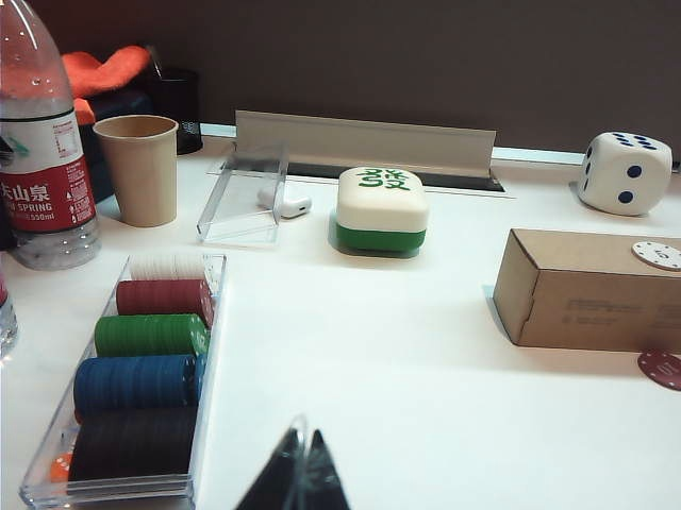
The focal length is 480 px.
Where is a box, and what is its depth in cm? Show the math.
Pixel: (596, 293)
Opposite edges: (585, 350), (591, 233)
Span in pixels = √((591 - 585)² + (350 - 233)²) = 117 px
Real span ≈ 9.0 cm
Distance from the camera = focal length × real span / span in pixels = 480 × 9.0 / 117 = 36.9 cm
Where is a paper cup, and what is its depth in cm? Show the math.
Pixel: (139, 167)
Opposite edges: (136, 115), (136, 226)
Span in pixels = 226 - 115 = 111 px
Real span ≈ 10.9 cm
Distance from the camera = focal length × real span / span in pixels = 480 × 10.9 / 111 = 47.1 cm
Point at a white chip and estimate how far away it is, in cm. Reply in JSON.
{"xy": [655, 255], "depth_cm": 35.4}
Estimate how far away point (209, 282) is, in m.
0.368
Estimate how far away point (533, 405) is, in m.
0.311
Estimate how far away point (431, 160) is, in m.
0.699
